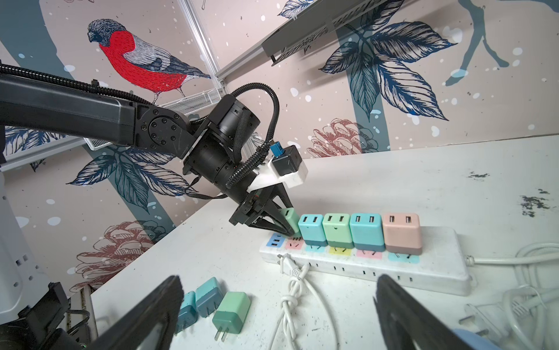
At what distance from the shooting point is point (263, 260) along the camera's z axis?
0.39 meters

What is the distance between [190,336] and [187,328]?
19 mm

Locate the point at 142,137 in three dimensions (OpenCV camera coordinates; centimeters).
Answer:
(-18.6, -4.4, 26.8)

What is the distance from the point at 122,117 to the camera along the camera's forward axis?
10.12 inches

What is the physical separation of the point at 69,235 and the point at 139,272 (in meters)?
0.25

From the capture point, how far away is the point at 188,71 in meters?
0.82

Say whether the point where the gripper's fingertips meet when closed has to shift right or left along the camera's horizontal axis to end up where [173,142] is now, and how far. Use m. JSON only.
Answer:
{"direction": "left", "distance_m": 0.147}

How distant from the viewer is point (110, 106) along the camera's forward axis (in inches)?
9.92

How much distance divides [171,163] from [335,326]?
745 mm

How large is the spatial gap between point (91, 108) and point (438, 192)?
0.56m

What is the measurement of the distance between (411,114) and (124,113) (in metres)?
0.65

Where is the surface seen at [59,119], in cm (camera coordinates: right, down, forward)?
(-27.0, -6.1, 24.1)

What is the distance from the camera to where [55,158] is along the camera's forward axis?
21.73 inches

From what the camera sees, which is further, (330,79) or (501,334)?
(330,79)

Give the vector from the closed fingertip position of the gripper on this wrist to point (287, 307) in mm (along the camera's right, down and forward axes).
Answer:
(13, 123, 174)

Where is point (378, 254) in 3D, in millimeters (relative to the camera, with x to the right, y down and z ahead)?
(140, 108, 276)

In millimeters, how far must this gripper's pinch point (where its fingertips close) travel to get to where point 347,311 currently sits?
222

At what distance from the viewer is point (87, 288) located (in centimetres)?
57.0

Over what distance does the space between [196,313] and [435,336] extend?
14.91 inches

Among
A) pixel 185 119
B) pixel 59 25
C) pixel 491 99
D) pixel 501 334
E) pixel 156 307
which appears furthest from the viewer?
pixel 59 25

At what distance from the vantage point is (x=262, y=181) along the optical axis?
0.954 ft

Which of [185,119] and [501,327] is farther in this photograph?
[185,119]

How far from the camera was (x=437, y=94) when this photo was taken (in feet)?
1.63

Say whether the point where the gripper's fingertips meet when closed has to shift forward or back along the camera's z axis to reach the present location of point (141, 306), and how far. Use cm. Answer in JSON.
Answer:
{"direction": "back", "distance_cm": 2.3}

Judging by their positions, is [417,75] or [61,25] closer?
[417,75]

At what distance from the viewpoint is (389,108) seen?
1.890 feet

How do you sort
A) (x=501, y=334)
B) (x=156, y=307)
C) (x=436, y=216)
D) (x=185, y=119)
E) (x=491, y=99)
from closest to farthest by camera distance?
(x=156, y=307) → (x=501, y=334) → (x=185, y=119) → (x=436, y=216) → (x=491, y=99)
